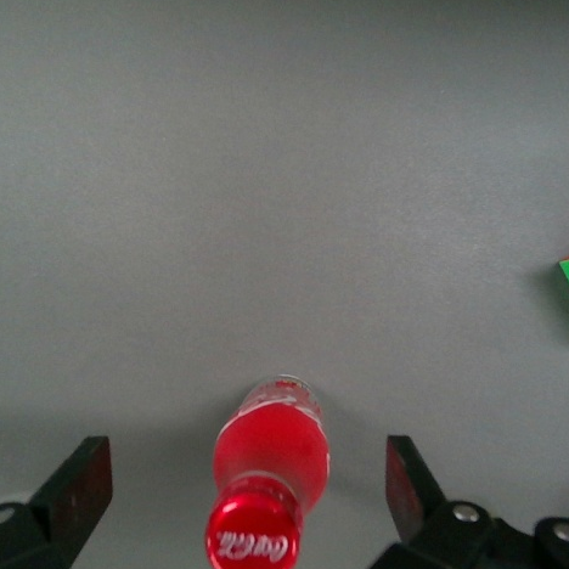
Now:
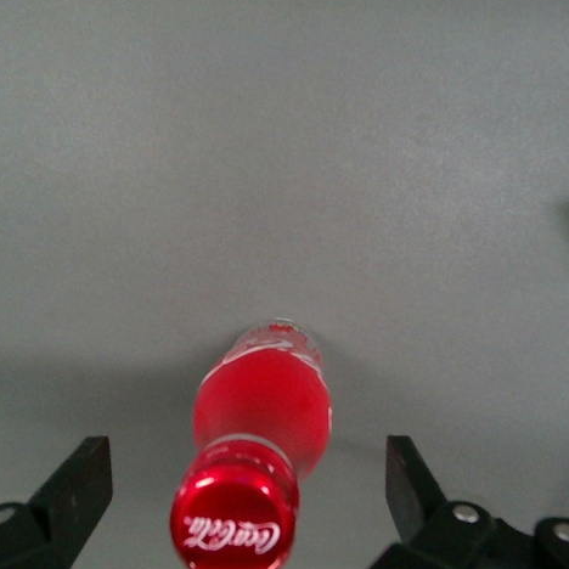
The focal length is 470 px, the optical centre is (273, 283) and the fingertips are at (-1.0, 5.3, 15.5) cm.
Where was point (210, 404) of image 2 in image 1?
[230, 449]
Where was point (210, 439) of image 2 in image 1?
[231, 476]
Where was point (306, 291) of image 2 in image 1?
[308, 350]
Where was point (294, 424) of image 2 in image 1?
[299, 465]
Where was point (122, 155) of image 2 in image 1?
[148, 231]
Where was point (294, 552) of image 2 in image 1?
out of view
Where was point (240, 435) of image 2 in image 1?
[257, 471]
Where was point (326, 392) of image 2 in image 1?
[325, 440]
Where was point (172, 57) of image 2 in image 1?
[193, 150]
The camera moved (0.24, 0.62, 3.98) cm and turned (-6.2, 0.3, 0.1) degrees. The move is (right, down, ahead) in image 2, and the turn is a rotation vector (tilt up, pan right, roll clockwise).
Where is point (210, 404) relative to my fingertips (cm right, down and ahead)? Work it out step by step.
Same point in image 1: (230, 449)
Lens distortion: small
Corrected for the turn = (230, 449) rotated by (6.2, -0.3, -0.1) degrees = (229, 394)
Shift in x = 229 - 210 = 19 px
Pixels from centre = 229 - 273 = -44 px
Depth = (focal length * move right - pixels from centre * move ahead) / shift = (470 * 0.24 - (-44) * 3.98) / 19 = (112.8 - (-175.12)) / 19 = 287.92 / 19 = 15.2 cm
Right of the camera = (x - centre x) * depth / focal length = (210 - 273) * 15.2 / 470 = -2.0 cm
Down from the camera = (y - centre y) * depth / focal length = (404 - 283) * 15.2 / 470 = 3.9 cm
From the fingertips = (right, down, depth) - fingertips = (-2.0, 3.9, 15.2) - (-1.0, 5.3, 15.5) = (-1.0, -1.4, -0.3) cm
Between the fingers? maybe
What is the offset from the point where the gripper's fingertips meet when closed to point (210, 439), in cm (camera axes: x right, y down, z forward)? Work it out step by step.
Same point in image 1: (231, 476)
Lens distortion: small
Corrected for the turn = (231, 476) rotated by (6.2, -0.3, -0.1) degrees = (230, 419)
Shift in x = 230 - 210 = 20 px
Pixels from centre = 230 - 273 = -43 px
Depth = (focal length * move right - pixels from centre * move ahead) / shift = (470 * 0.24 - (-43) * 3.98) / 20 = (112.8 - (-171.14)) / 20 = 283.94 / 20 = 14.2 cm
Right of the camera = (x - centre x) * depth / focal length = (210 - 273) * 14.2 / 470 = -1.9 cm
Down from the camera = (y - centre y) * depth / focal length = (439 - 283) * 14.2 / 470 = 4.7 cm
From the fingertips = (right, down, depth) - fingertips = (-1.9, 4.7, 14.2) - (-1.0, 5.3, 15.5) = (-0.9, -0.6, -1.3) cm
Between the fingers? yes
